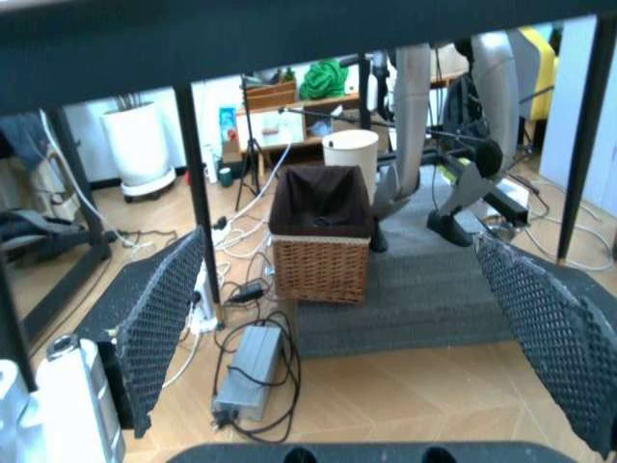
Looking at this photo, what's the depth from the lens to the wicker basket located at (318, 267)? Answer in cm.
Estimated at 99.5 cm.
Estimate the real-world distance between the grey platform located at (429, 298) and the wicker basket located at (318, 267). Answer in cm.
It comes to 37.0 cm.
